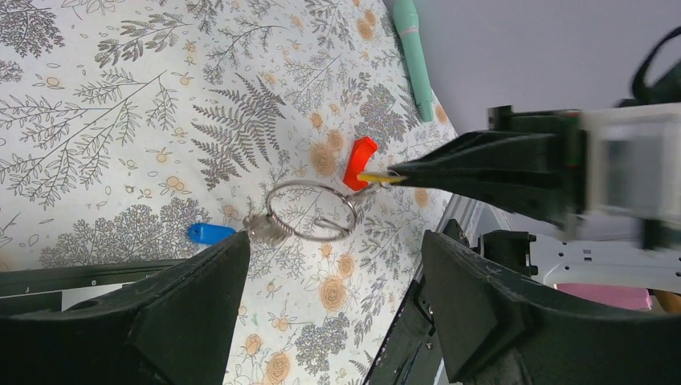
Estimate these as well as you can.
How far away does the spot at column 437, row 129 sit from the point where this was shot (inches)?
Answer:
27.3 in
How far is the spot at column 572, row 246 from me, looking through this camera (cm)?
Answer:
45.6 cm
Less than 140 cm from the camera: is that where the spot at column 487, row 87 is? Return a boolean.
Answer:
true
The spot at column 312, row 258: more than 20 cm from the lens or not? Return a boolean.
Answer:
true
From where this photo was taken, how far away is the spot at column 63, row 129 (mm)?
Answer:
273 mm
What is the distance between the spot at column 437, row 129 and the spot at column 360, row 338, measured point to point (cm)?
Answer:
44.0 cm
